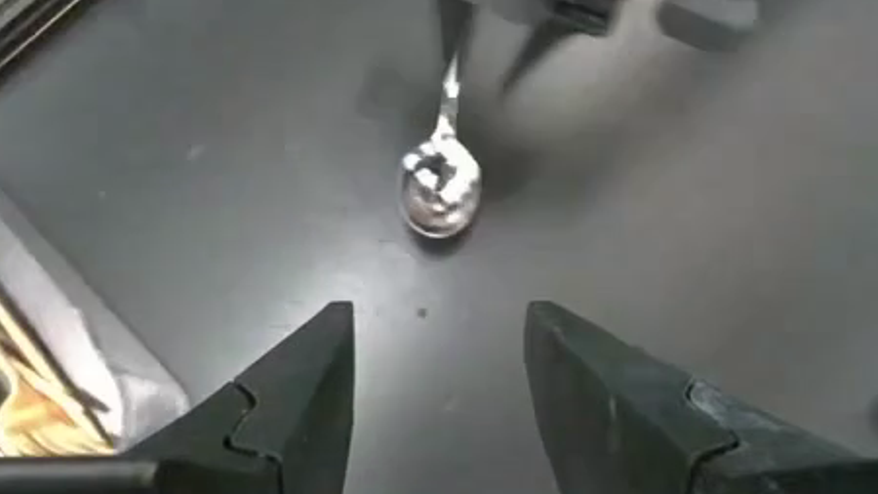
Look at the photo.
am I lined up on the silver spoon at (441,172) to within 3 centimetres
No
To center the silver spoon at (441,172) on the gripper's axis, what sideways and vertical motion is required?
20 millimetres to the right; 37 millimetres down
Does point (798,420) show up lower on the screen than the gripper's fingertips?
Yes
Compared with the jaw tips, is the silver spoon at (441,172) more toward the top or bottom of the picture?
Top
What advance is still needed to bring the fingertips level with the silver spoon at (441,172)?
Approximately 235 millimetres
